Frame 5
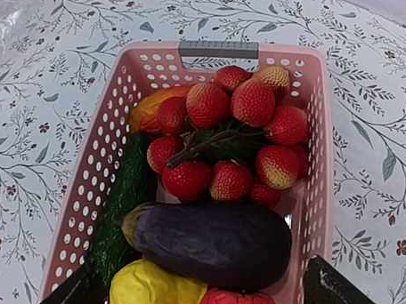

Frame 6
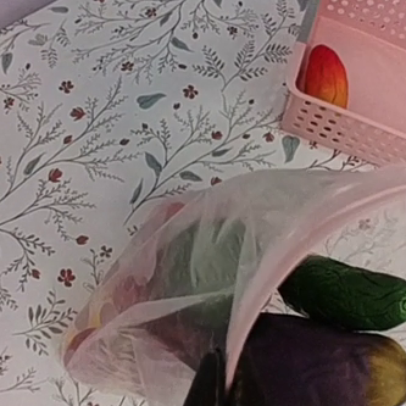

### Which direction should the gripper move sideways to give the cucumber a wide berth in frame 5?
right

